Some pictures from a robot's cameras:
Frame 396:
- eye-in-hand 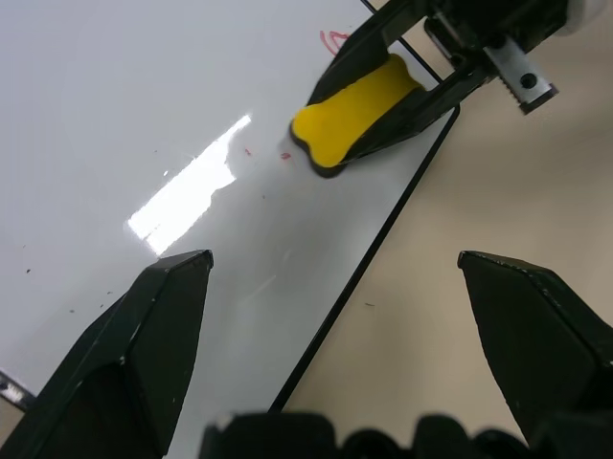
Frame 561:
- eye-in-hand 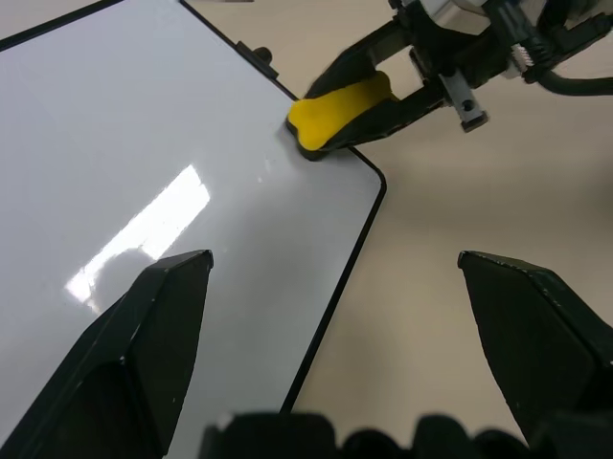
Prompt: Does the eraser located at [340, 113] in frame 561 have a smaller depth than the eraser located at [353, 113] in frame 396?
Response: No.

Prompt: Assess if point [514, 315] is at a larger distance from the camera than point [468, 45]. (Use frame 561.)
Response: No.

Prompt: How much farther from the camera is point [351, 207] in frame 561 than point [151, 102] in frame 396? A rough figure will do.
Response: 7 cm.

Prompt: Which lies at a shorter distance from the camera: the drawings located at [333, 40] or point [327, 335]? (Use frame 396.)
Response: Point [327, 335].

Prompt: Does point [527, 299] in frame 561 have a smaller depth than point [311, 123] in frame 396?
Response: Yes.

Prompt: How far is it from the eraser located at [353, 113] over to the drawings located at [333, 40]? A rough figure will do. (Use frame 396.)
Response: About 7 cm.

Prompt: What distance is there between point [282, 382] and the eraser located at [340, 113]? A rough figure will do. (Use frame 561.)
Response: About 15 cm.

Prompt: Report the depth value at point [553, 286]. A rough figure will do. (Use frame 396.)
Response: About 7 cm.

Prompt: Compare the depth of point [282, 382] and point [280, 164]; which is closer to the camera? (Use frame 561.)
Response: Point [282, 382].

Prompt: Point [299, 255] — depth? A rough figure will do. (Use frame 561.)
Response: About 19 cm.

